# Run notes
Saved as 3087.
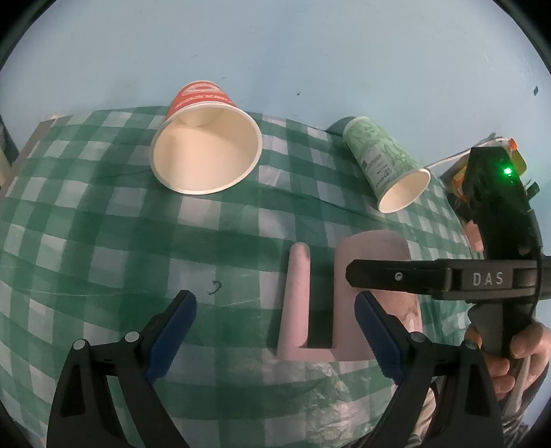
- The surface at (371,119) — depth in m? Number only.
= 0.30
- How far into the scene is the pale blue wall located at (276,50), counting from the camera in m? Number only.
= 0.19
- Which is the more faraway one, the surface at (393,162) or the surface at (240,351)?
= surface at (393,162)
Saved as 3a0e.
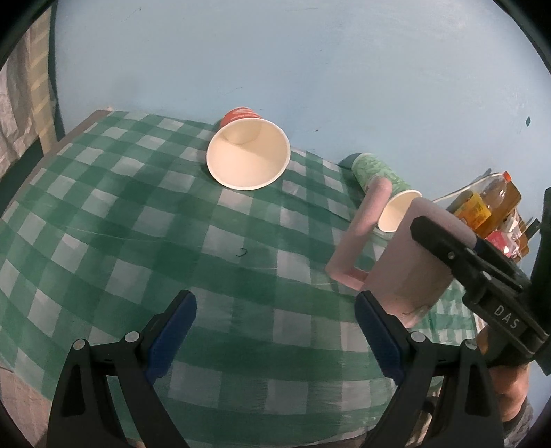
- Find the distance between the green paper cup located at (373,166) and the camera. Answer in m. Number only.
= 0.32
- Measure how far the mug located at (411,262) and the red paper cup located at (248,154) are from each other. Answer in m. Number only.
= 0.22
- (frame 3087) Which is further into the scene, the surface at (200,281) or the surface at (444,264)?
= surface at (200,281)
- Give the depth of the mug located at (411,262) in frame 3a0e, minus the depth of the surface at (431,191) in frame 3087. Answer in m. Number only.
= -0.26
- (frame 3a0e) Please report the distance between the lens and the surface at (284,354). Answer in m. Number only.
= 0.15
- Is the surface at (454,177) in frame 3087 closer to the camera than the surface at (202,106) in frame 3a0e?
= no
